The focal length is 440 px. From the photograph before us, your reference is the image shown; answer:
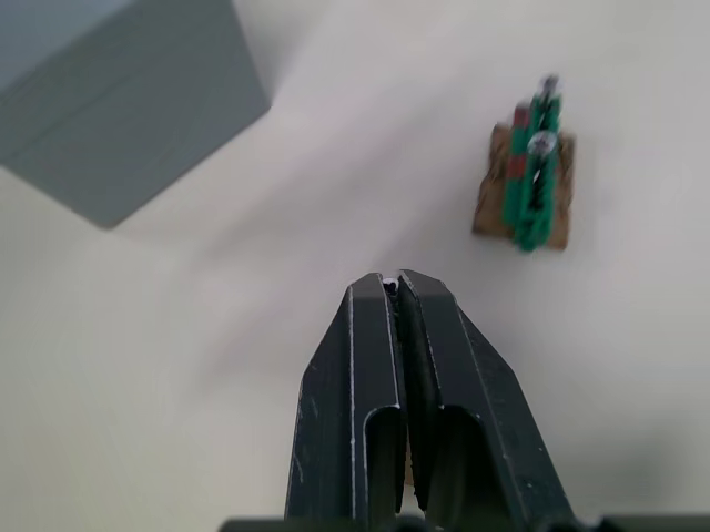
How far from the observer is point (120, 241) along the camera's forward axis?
0.14m

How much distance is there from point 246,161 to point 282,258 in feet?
0.13

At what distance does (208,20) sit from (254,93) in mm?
35

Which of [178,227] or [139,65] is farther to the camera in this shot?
[178,227]

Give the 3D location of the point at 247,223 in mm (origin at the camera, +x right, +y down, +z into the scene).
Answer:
(-35, -13, 141)

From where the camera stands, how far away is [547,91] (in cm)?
12.7

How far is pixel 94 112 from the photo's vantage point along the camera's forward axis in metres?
0.11

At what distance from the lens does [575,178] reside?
0.424ft

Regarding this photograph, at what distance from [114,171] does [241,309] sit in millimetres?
57

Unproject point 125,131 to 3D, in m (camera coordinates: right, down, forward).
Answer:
(-0.066, -0.038, 0.122)

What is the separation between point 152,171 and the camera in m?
0.14

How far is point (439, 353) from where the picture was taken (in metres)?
0.07

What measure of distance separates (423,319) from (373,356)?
0.01 meters

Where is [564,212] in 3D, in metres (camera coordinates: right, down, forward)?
(0.061, -0.015, 0.126)

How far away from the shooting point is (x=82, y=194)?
127 mm

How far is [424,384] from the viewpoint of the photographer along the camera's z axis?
65 millimetres

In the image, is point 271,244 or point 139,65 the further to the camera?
point 271,244

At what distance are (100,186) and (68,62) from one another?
0.04m

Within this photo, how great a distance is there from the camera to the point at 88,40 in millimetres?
100

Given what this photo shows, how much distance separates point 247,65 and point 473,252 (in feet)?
0.30

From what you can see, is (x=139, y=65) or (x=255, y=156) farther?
(x=255, y=156)
